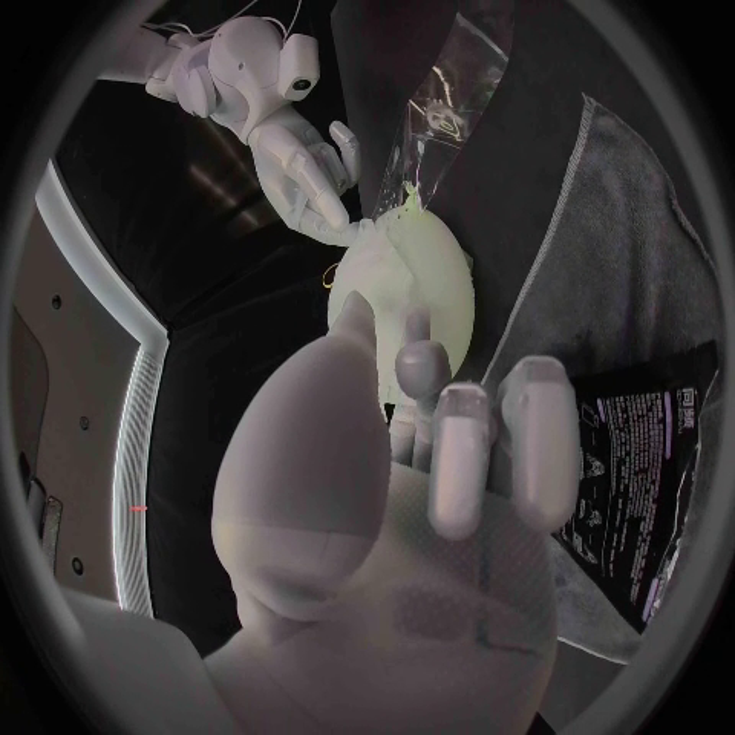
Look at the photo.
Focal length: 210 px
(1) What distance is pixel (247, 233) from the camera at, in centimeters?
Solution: 95.2 cm
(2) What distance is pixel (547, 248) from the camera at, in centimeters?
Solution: 10.2 cm
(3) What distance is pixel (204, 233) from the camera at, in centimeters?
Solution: 82.2 cm
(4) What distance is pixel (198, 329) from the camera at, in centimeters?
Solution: 101.4 cm
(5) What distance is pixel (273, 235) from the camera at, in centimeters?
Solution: 102.6 cm
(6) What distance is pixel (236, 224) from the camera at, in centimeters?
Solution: 88.8 cm
